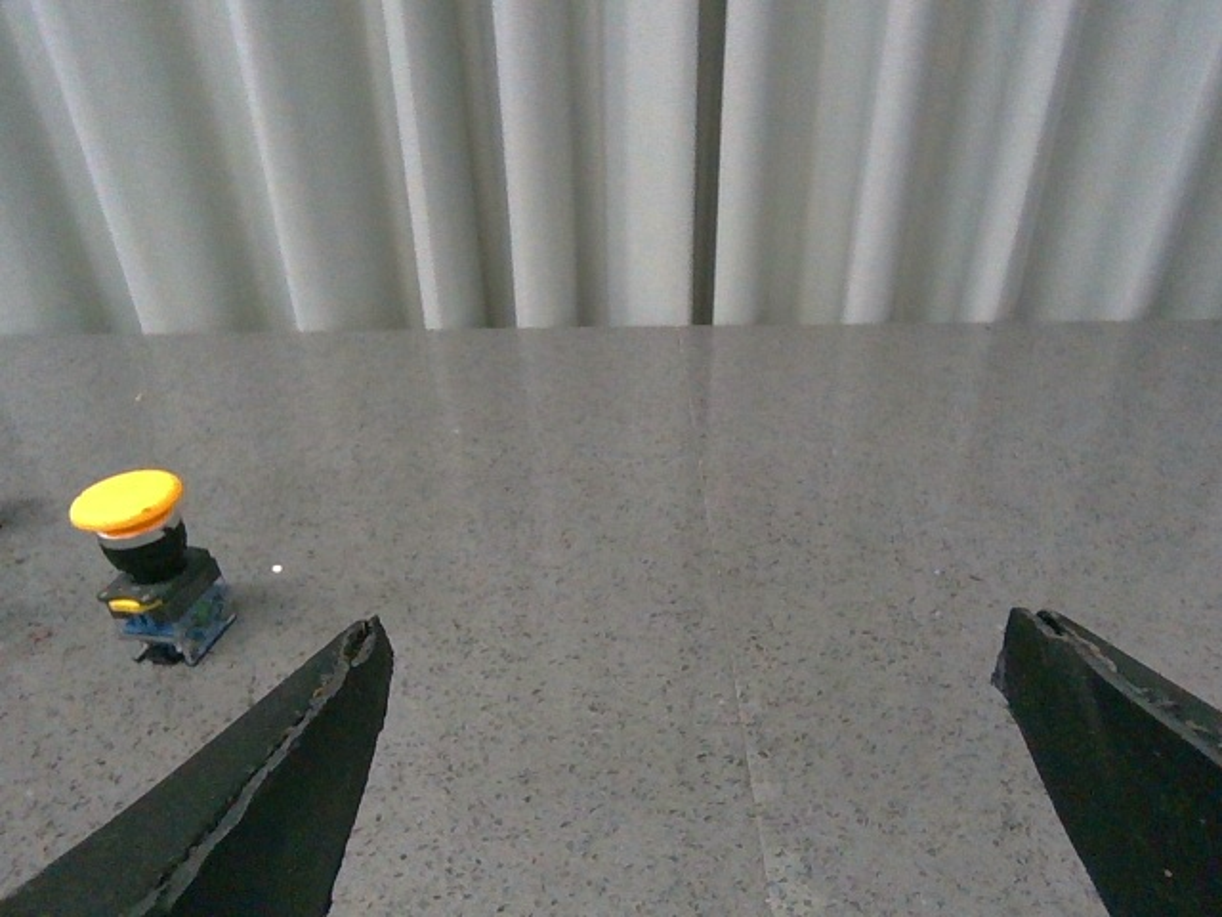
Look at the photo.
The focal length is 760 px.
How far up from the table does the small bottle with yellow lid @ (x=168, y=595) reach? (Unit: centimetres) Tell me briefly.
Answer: Its top is 7.8 centimetres up.
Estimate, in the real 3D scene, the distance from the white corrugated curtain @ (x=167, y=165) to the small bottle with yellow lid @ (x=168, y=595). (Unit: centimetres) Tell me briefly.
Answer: About 48.6 centimetres apart.
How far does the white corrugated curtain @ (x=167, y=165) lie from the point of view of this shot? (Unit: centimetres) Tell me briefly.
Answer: Estimated at 62.7 centimetres.
